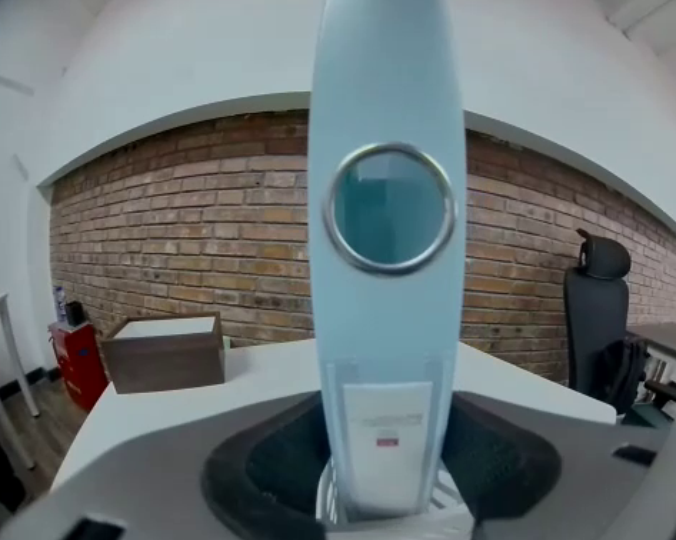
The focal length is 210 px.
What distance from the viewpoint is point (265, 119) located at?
0.68 m

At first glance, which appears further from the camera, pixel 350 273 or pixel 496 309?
pixel 496 309

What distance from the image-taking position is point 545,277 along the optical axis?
588mm

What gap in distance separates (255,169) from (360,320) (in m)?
0.79

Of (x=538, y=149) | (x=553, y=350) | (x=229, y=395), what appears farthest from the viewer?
(x=553, y=350)

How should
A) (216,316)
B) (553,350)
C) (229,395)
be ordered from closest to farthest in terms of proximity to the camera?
1. (229,395)
2. (216,316)
3. (553,350)

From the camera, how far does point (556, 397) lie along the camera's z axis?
22.6 centimetres

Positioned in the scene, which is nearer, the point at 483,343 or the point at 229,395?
the point at 229,395

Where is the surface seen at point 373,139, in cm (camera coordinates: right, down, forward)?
(0.7, -3.1, 4.7)

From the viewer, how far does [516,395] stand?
265mm

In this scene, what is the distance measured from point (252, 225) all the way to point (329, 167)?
73.7 centimetres

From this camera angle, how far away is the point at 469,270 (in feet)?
2.09

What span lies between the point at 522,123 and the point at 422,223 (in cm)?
78.8

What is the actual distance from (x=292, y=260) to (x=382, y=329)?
2.224 ft

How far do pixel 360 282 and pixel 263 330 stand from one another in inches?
30.38

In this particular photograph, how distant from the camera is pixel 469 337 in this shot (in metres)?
0.65

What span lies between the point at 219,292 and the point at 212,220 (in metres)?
0.25

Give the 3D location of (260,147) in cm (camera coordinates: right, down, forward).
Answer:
(-27.2, -41.3, 69.2)

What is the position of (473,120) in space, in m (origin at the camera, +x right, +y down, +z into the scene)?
(0.381, -0.464, 0.498)

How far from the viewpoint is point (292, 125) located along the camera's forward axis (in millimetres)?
670

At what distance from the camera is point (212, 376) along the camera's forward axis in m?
0.33

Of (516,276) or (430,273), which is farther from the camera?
(516,276)

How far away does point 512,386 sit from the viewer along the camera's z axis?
29.2 centimetres
